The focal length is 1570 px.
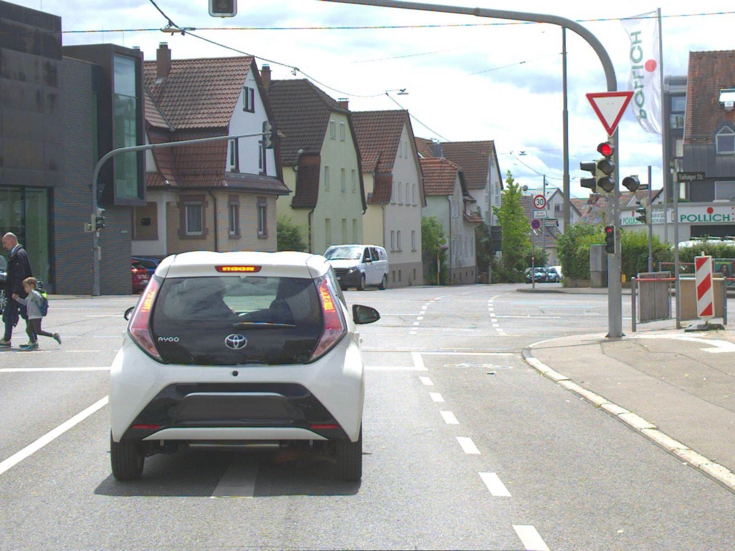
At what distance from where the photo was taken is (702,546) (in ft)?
27.0

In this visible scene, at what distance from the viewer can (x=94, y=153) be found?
5967 centimetres

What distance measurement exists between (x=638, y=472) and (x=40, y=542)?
4594 millimetres

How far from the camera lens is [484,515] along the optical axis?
29.5 feet

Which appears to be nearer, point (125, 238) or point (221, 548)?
point (221, 548)

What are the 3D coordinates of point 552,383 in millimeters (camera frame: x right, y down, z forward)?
(2171, 1258, 18405)

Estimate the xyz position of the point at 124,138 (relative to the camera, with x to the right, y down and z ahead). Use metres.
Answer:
(-9.46, -5.31, 61.44)

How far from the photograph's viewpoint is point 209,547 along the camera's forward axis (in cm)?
801

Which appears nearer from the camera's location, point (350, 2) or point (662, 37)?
point (350, 2)

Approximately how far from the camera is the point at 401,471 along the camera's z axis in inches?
427

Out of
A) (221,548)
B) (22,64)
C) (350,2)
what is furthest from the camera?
(22,64)

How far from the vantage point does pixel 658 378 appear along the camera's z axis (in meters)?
17.9

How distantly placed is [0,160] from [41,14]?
5958mm

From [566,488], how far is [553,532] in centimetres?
159

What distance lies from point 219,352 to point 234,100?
64.5m

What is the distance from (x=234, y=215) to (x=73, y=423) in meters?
58.5

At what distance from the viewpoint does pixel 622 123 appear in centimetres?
2572

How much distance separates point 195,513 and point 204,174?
6354 cm

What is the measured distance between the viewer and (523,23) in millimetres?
25690

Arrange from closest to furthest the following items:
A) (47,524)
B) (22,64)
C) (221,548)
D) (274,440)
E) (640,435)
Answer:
(221,548) → (47,524) → (274,440) → (640,435) → (22,64)

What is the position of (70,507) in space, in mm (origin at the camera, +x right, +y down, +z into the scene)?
(-1747, 1359, 9307)

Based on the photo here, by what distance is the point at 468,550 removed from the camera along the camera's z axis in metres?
8.01

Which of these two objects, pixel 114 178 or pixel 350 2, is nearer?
pixel 350 2
